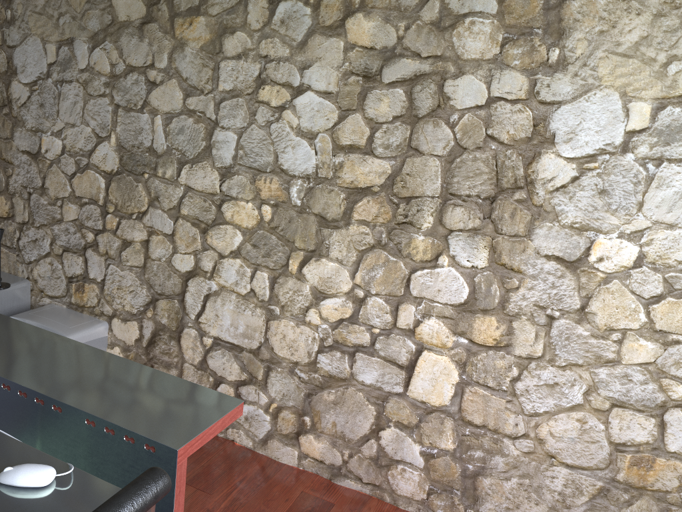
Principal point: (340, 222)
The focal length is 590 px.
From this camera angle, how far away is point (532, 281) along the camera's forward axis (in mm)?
2001

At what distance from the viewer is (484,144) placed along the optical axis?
79.2 inches

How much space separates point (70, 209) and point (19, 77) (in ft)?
2.27

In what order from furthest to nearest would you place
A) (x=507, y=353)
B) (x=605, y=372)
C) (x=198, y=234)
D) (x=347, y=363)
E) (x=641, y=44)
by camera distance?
(x=198, y=234) > (x=347, y=363) > (x=507, y=353) > (x=605, y=372) > (x=641, y=44)

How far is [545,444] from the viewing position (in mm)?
2066

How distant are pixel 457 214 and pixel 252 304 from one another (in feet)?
3.14

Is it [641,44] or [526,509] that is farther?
[526,509]

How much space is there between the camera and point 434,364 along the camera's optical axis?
2183 mm

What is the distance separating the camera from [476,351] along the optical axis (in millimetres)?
2121

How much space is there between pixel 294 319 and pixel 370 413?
480 millimetres

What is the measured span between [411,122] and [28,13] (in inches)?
76.8

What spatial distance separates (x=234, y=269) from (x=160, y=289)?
1.43ft

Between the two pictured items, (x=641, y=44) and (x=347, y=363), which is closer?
(x=641, y=44)

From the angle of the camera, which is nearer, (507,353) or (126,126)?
(507,353)

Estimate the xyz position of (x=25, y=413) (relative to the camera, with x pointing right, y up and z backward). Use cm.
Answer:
(-81, -49, -152)

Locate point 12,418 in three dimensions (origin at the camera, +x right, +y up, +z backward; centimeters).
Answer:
(-86, -51, -155)

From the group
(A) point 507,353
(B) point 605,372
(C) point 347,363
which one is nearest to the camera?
(B) point 605,372

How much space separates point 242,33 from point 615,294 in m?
1.66

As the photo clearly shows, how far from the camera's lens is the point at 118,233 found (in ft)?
8.98

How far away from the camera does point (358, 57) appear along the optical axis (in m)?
2.15

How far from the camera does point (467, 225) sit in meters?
2.06

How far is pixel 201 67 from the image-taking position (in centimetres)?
243

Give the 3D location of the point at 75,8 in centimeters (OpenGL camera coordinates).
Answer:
(-120, 97, -266)
